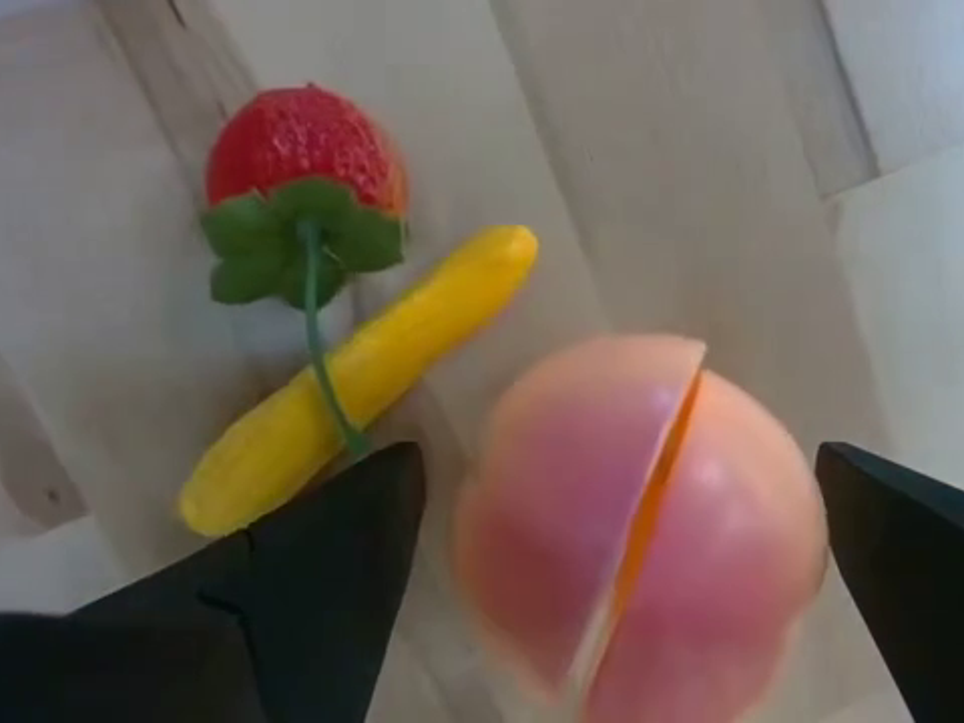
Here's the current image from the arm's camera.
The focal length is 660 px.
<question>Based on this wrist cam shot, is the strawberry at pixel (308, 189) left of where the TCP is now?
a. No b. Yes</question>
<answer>b. Yes</answer>
